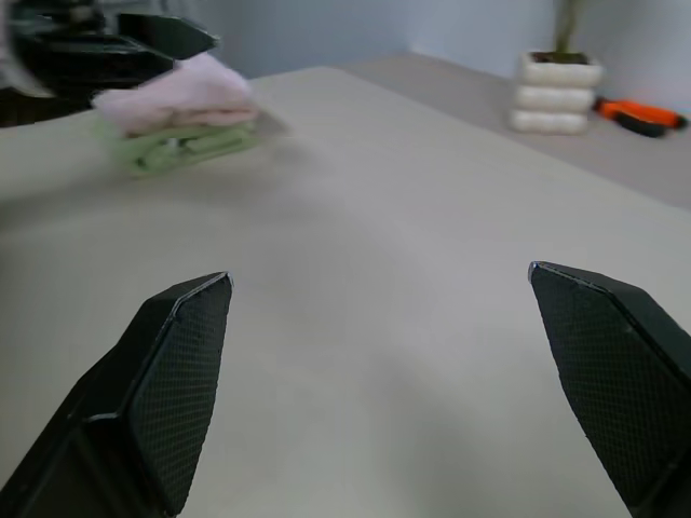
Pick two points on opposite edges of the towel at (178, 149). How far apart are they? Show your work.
Real size ≈ 13.4 cm
Edges: (112, 148), (243, 150)
Apparent size = √((243 − 112)² + (150 − 148)²) = 131 px
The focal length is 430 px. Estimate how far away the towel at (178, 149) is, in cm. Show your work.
Depth = focal length × real size / apparent size = 430 × 13.4 / 131 = 44.0 cm
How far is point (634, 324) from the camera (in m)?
0.07
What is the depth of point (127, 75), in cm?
26.7
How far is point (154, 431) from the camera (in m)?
0.06
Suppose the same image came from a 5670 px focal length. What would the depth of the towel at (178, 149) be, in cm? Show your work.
Depth = focal length × real size / apparent size = 5670 × 13.4 / 131 = 580.0 cm
